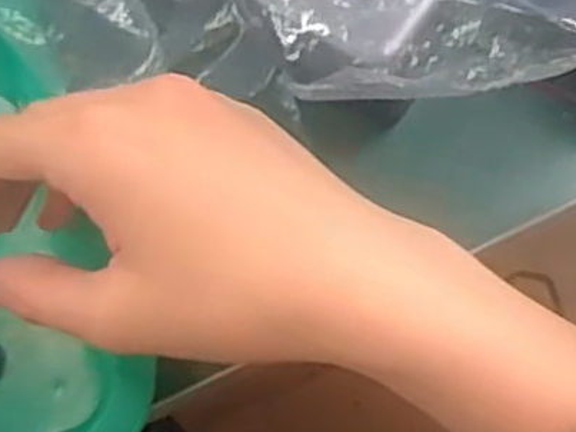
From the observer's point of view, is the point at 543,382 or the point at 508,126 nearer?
the point at 543,382

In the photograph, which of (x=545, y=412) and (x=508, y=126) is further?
(x=508, y=126)

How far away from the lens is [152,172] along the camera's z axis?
23.2cm

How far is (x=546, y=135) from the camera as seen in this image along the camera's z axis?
35.1 centimetres

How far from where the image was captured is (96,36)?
1.064ft

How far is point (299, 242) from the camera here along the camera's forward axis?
0.745 ft

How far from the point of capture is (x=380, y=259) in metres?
0.231

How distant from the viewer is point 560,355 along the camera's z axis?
0.772ft

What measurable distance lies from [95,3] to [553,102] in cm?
17.0

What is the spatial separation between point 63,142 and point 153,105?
2.4cm

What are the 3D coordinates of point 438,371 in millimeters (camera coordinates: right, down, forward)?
(38, 39, 228)

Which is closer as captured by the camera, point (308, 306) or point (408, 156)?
point (308, 306)

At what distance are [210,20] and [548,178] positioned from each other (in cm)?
14.1

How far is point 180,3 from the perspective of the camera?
0.337 m

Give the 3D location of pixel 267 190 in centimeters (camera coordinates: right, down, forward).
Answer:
(-0.4, -0.6, 23.1)

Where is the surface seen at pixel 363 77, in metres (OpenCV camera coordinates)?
(0.025, -0.044, 0.294)

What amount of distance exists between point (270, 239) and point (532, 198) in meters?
0.164

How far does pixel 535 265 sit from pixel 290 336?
0.809m

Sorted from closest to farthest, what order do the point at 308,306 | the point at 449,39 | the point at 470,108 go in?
the point at 308,306 → the point at 449,39 → the point at 470,108

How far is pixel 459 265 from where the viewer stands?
0.239 metres

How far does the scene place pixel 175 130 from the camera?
9.29 inches

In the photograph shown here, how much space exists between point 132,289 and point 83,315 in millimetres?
17

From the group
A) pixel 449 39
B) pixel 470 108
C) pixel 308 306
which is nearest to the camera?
pixel 308 306
